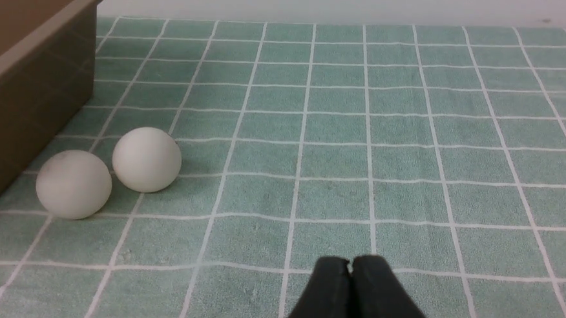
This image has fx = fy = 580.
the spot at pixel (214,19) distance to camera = 60.6 cm.
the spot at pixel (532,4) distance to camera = 56.0 cm.
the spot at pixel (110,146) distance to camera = 42.4 cm.
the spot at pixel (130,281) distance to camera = 32.5 cm.
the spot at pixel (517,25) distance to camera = 57.5 cm.
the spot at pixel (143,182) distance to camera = 36.5 cm.
